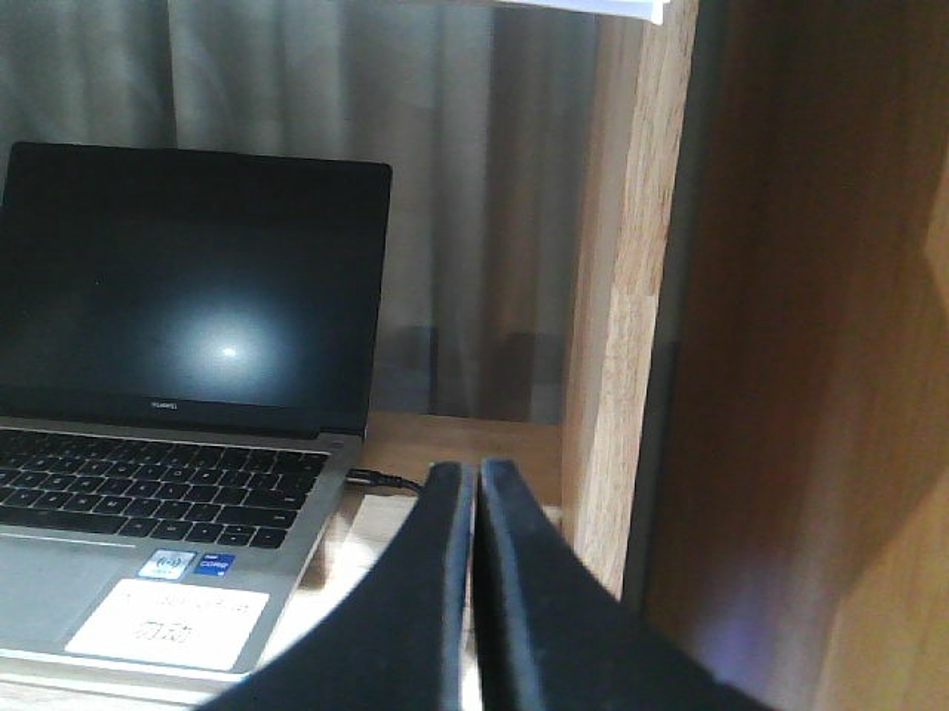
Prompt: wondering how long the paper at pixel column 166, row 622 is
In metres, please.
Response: Around 0.079 m long.

